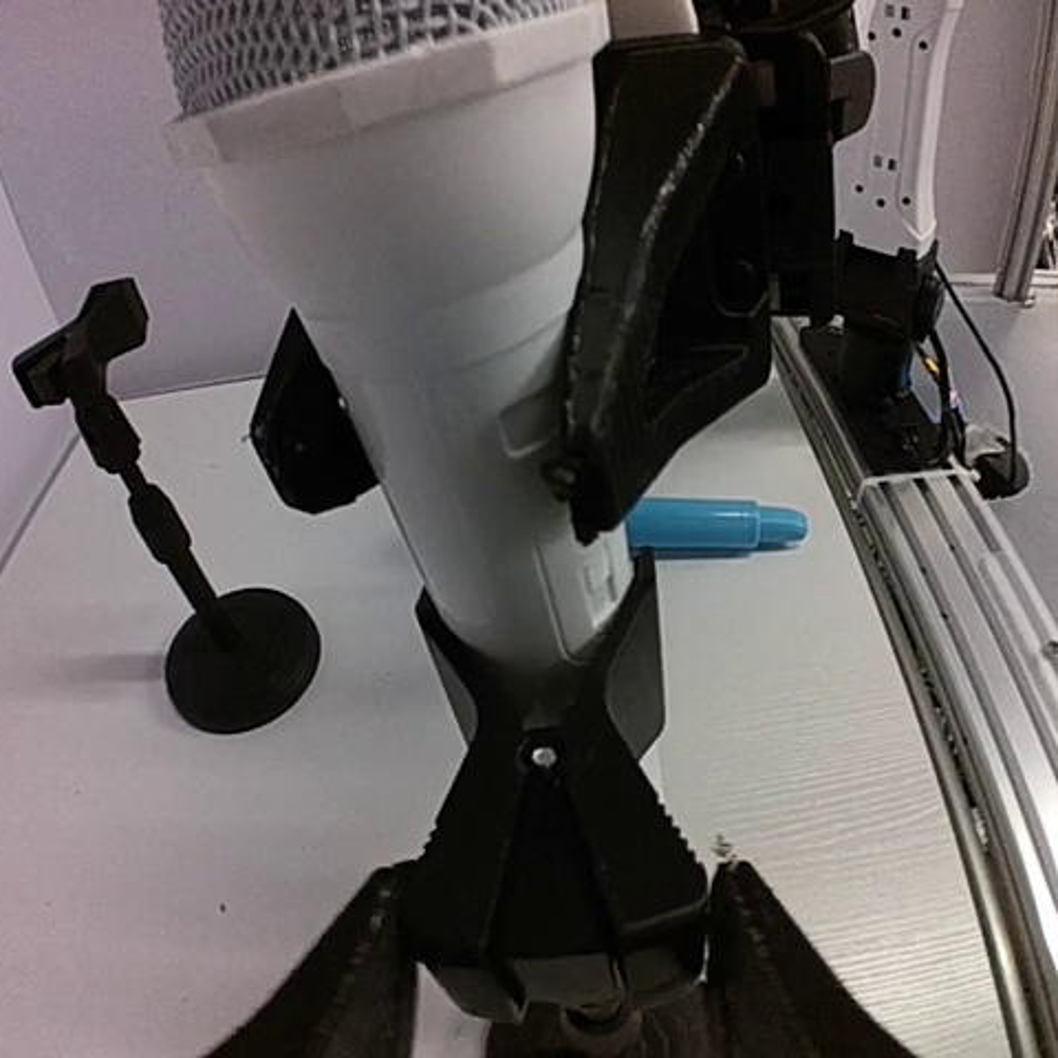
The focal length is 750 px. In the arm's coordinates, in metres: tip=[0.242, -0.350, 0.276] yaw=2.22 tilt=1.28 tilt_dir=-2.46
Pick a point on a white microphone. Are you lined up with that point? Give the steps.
White microphone: at (408, 400)
Going straight down, the gripper lands at: (560, 903)
Offset right in the image ≈ -0.010 m
Offset up in the image ≈ 0.034 m
Image right, in the arm's axes = (cos(yaw), sin(yaw)) = (cos(2.22), sin(2.22)) = (-0.605, 0.797)
Image up, in the arm's axes = (-sin(yaw), cos(yaw)) = (-0.797, -0.605)
Move = offset right × image right + offset up × image up = -0.010 × (-0.605, 0.797) + 0.034 × (-0.797, -0.605) = (-0.021, -0.029) m
Target = tip + move = (0.242, -0.350) + (-0.021, -0.029) = (0.221, -0.379) m
Distance to move = √((-0.021)² + (-0.029)²) = 0.036 m
Lined up (within 0.02 m)? 0.036 ≥ 0.02, so no
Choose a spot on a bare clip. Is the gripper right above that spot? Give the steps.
Bare clip: at (78, 342)
Going straight down, the gripper lands at: (560, 903)
Offset right in the image ≈ -0.221 m
Offset up in the image ≈ 0.230 m
Image right, in the arm's axes = (cos(yaw), sin(yaw)) = (cos(2.22), sin(2.22)) = (-0.605, 0.797)
Image up, in the arm's axes = (-sin(yaw), cos(yaw)) = (-0.797, -0.605)
Move = offset right × image right + offset up × image up = -0.221 × (-0.605, 0.797) + 0.230 × (-0.797, -0.605) = (-0.050, -0.315) m
Target = tip + move = (0.242, -0.350) + (-0.050, -0.315) = (0.192, -0.665) m
Distance to move = √((-0.050)² + (-0.315)²) = 0.319 m
Lined up (within 0.02 m)? 0.319 ≥ 0.02, so no
